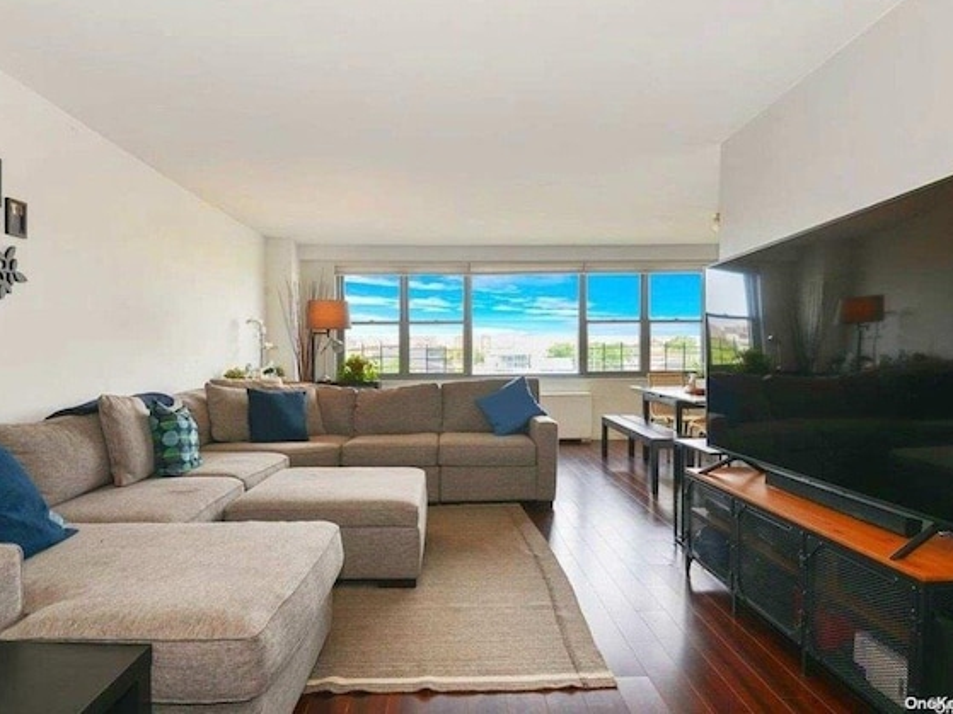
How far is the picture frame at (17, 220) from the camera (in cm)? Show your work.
Endpoints: (16, 199), (16, 238)
Actual size ≈ 18.4 cm
Size in pixels = 238 − 199 = 39 px
Focal length ≈ 620 px
Distance from the camera = focal length × actual size / size in pixels = 620 × 18.4 / 39 = 292.5 cm
